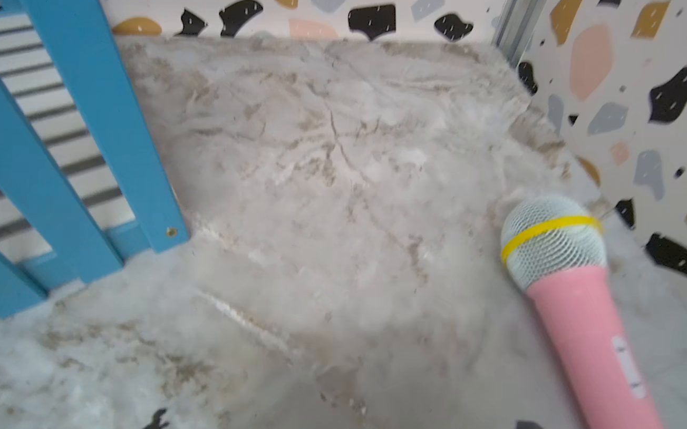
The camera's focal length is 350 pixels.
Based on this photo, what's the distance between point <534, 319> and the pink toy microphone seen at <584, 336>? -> 0.037 meters
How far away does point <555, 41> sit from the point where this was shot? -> 0.398 meters
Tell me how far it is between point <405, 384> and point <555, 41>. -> 0.393 meters
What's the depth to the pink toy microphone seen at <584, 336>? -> 0.168 meters
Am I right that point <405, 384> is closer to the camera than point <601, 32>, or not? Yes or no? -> yes
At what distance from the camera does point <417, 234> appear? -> 0.236 meters
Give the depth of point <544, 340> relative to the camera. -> 0.196 meters
